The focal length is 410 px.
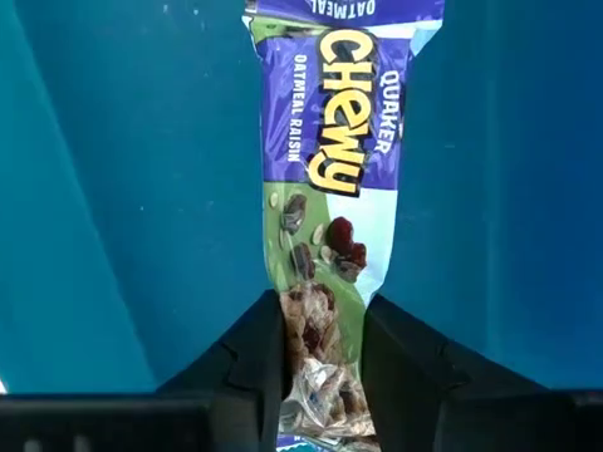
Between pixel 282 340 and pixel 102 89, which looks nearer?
pixel 282 340

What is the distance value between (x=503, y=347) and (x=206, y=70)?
0.575ft

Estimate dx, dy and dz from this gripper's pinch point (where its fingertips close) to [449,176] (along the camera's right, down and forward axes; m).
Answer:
(0.055, -0.040, 0.055)

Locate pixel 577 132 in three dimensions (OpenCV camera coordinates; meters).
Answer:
(0.103, -0.035, 0.158)

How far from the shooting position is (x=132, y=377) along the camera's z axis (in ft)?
0.59

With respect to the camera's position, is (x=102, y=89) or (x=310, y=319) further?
(x=102, y=89)

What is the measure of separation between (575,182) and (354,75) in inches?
5.00

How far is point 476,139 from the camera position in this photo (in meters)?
0.16

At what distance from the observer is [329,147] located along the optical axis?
8.6cm

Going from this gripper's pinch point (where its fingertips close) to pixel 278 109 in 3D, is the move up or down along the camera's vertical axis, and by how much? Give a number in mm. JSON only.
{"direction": "up", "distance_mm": 45}

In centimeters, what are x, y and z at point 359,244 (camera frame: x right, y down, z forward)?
(1.2, 0.4, 8.8)

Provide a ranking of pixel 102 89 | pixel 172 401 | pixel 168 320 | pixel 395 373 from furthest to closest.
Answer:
pixel 168 320
pixel 102 89
pixel 395 373
pixel 172 401

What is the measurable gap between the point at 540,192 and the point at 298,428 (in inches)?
5.29

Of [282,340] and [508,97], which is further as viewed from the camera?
[508,97]

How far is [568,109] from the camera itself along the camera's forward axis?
0.15 metres

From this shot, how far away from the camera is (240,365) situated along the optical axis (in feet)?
0.21

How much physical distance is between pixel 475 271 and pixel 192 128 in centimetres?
13.2

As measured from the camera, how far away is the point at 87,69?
0.14 meters

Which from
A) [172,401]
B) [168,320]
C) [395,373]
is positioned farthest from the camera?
[168,320]

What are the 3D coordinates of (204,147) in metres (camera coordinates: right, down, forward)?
(-0.037, -0.030, 0.154)

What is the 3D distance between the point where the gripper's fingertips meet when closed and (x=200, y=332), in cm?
9.1

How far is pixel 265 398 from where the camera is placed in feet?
0.21

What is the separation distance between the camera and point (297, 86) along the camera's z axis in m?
0.09

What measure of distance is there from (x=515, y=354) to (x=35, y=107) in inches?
8.86

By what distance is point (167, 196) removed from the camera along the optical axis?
0.522ft

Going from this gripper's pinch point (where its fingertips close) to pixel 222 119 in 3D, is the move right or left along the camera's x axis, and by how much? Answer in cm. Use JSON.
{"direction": "left", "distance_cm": 3.3}
